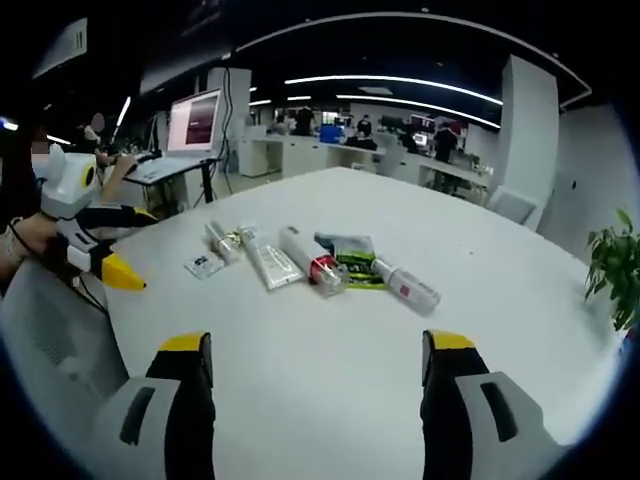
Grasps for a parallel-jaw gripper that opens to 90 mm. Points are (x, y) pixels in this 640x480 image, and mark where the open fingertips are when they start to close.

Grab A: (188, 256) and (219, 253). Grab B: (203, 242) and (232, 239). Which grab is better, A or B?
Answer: B

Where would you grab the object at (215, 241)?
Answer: [[203, 251], [233, 235]]

